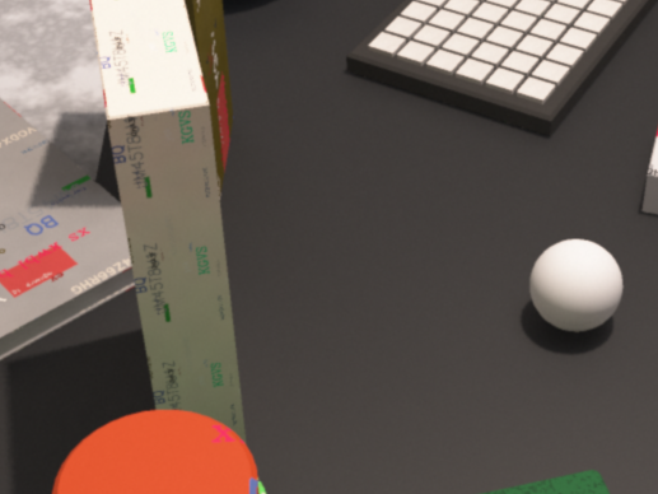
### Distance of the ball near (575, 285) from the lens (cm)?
~64.7 cm.

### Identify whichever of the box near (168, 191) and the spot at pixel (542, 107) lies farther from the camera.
The spot at pixel (542, 107).

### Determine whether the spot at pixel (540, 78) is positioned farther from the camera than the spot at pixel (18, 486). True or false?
True.

